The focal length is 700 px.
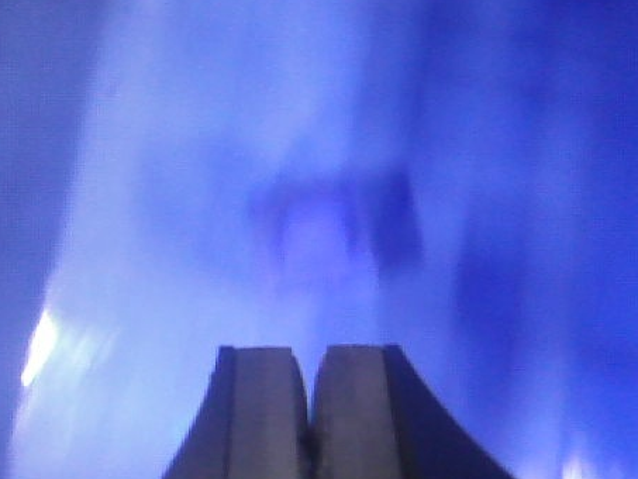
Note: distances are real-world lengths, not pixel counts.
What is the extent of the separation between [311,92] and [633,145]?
15.3 cm

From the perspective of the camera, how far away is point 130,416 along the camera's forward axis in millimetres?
316

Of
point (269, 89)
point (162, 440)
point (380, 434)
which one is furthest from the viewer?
point (269, 89)

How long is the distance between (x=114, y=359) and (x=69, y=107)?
4.71 inches

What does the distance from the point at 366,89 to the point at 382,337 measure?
12.3cm

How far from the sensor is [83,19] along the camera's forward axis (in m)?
0.33

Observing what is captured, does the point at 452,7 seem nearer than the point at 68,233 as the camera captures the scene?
No

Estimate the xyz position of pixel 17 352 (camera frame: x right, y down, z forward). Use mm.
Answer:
(-134, 50, 313)

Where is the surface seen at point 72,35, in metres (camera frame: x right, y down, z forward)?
(-0.118, -0.098, 0.329)

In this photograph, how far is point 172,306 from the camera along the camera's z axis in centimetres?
32.5

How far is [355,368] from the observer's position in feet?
0.34

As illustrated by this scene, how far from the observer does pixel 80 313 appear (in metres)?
0.32

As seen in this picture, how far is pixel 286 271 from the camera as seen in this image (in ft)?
1.09

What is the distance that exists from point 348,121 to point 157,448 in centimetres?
17.8

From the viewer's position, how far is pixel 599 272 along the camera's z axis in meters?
0.33

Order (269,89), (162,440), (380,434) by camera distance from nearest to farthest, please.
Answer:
(380,434)
(162,440)
(269,89)

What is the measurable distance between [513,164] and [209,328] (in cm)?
17.2

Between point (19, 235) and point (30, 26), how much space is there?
100mm

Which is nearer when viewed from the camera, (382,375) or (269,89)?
(382,375)

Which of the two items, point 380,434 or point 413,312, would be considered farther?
point 413,312

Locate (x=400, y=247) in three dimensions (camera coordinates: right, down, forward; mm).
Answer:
(40, 4, 343)

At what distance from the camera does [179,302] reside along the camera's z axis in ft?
1.07

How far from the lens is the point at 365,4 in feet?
1.16
